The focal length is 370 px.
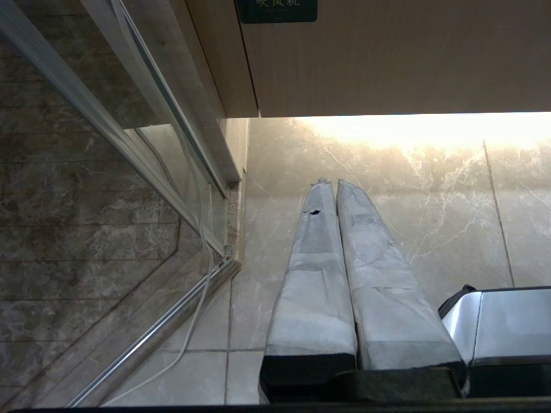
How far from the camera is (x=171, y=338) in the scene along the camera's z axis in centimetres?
68.9

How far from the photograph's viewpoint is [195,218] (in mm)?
550

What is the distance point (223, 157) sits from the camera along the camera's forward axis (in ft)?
2.204

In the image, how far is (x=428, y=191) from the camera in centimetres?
78.9

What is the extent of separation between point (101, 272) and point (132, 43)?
0.503m

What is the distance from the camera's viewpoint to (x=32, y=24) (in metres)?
0.241

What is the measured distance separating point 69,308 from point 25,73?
23.08 inches

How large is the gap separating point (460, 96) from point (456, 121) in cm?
28.4

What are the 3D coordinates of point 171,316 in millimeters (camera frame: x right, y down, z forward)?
(-191, 202, 687)

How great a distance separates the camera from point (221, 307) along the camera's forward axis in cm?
71.4

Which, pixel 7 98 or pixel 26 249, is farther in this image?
pixel 7 98

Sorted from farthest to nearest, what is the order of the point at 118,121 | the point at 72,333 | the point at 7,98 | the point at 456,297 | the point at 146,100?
the point at 7,98, the point at 72,333, the point at 456,297, the point at 146,100, the point at 118,121

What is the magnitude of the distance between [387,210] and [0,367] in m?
0.790

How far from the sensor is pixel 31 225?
778 millimetres

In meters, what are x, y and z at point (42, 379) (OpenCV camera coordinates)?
(-0.412, 0.307, 0.673)

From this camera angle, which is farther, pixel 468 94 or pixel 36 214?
pixel 36 214

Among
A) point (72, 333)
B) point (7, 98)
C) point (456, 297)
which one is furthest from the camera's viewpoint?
point (7, 98)

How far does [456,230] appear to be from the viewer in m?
0.748

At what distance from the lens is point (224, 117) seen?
626mm

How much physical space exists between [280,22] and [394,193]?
0.461 meters

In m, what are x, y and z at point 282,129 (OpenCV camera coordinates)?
(0.016, -0.180, 0.871)

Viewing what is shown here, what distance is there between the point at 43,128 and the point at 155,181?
0.620 metres

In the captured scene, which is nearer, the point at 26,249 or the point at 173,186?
the point at 173,186
